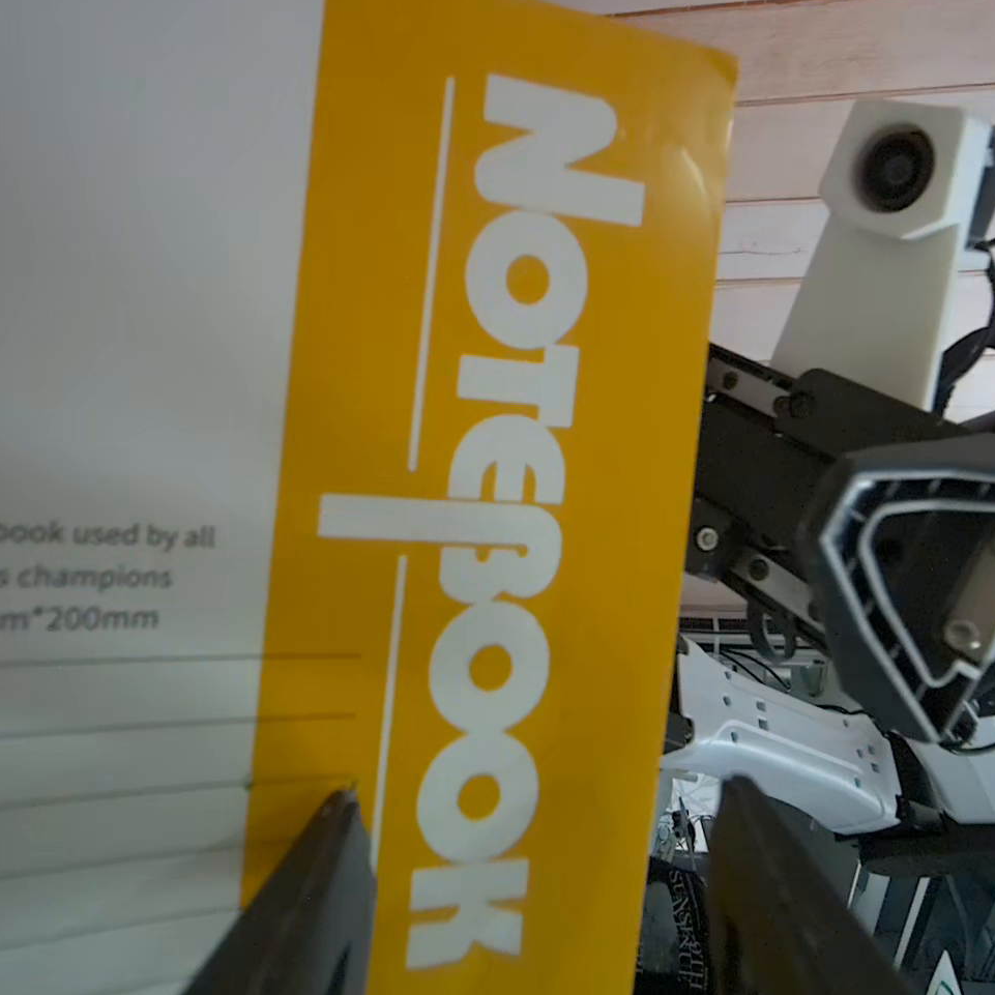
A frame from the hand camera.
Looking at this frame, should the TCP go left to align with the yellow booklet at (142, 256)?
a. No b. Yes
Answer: b
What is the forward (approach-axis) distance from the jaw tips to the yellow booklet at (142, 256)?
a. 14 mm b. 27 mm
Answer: a
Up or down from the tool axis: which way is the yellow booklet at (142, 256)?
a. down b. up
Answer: b
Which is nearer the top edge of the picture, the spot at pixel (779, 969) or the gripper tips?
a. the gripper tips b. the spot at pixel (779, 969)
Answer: a
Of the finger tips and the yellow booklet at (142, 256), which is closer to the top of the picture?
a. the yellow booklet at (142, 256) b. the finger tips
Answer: a
